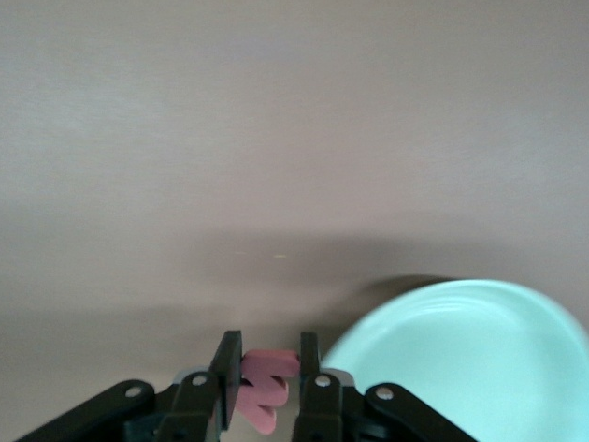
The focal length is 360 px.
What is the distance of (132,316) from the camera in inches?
8.44

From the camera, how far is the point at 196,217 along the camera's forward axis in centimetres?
21.4

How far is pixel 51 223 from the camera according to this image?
205mm

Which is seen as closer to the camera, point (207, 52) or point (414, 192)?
point (207, 52)

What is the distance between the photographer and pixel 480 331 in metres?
0.232

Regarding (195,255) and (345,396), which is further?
(195,255)

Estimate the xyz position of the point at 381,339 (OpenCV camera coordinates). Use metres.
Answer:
(0.054, 0.074, 0.224)

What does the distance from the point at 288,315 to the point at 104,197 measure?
0.423 ft

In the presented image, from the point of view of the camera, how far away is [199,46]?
205mm

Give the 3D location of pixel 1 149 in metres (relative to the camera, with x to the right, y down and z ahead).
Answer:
(-0.162, -0.039, 0.199)

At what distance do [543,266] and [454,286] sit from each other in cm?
8.5

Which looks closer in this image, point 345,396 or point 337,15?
point 345,396

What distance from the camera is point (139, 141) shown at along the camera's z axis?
0.677 ft

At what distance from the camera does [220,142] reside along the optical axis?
211mm

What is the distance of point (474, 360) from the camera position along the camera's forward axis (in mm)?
235

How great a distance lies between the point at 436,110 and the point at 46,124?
0.228 m

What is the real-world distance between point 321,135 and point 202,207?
0.083 metres
